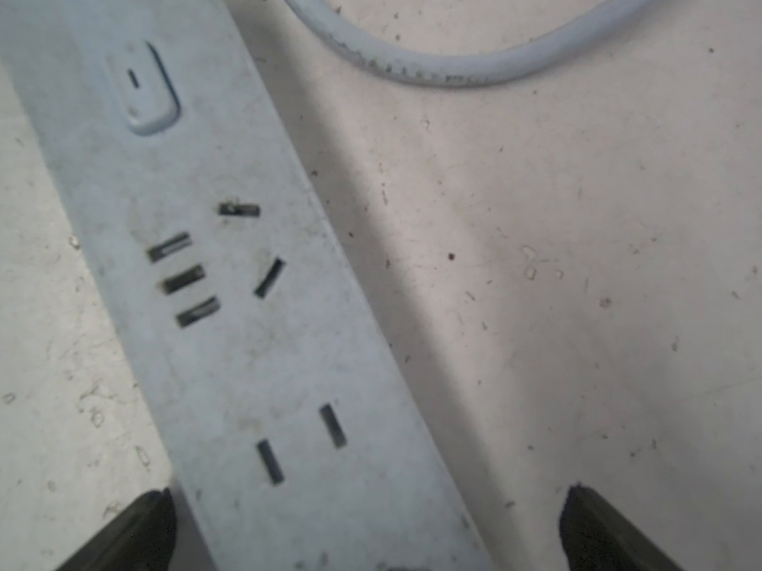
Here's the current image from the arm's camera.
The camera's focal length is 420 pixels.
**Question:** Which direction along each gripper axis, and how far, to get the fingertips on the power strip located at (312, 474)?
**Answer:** 1.0 cm left / 2.5 cm up / 1.0 cm back

